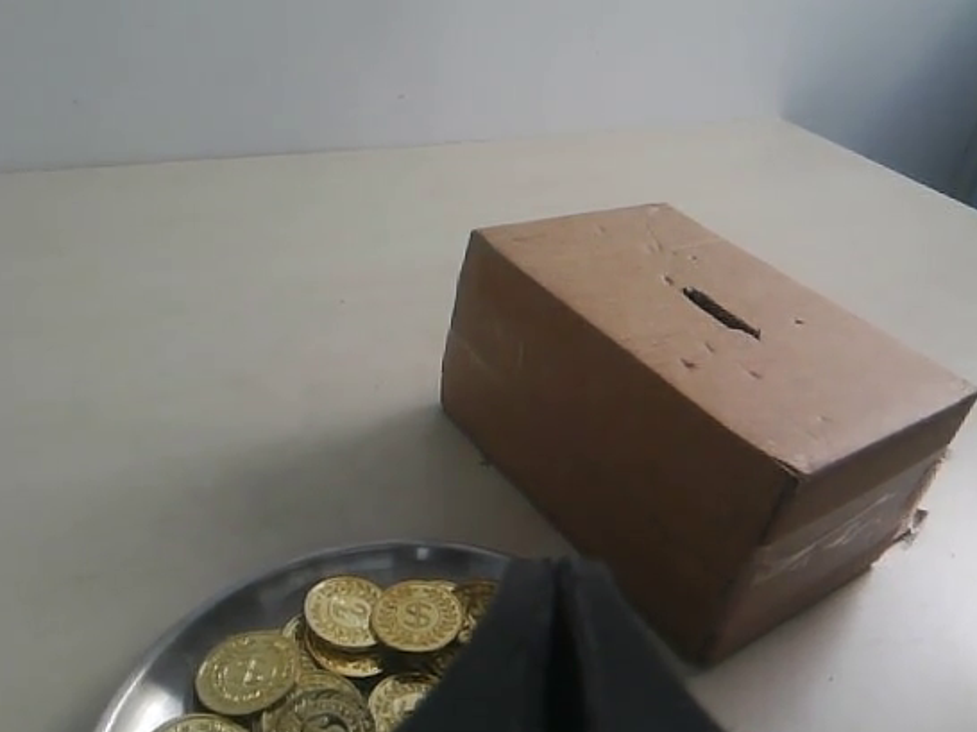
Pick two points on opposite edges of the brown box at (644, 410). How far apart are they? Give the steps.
Physical size ≈ 23.6 cm
Opposite edges: (457, 299), (881, 551)
Size in pixels = sqrt((881 - 457)^2 + (551 - 299)^2) = 493 px
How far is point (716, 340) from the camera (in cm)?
37.2
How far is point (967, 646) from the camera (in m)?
0.406
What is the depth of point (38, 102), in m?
0.612
